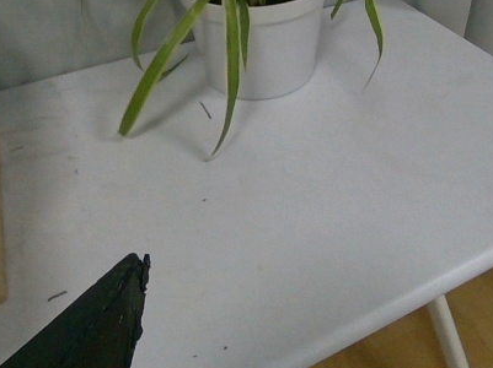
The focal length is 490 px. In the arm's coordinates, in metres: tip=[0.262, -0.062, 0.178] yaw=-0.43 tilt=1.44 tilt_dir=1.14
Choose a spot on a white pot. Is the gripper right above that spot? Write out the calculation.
White pot: pixel (261, 31)
Spot straight below the gripper: below the picture
Error right in the picture ~ -0.037 m
Error up in the picture ~ 0.419 m
Picture right, in the arm's axes = (cos(yaw), sin(yaw)) = (cos(-0.43), sin(-0.43)) = (0.909, -0.417)
Picture up, in the arm's axes = (-sin(yaw), cos(yaw)) = (0.417, 0.909)
Move = error right * picture right + error up * picture up = -0.037 * (0.909, -0.417) + 0.419 * (0.417, 0.909) = (0.141, 0.396) m
New position = tip + move = (0.262, -0.062) + (0.141, 0.396) = (0.403, 0.334) m
Length of the move = sqrt(0.141**2 + 0.396**2) = 0.420 m
Lined up (within 0.02 m)? 0.420 >= 0.02, so no
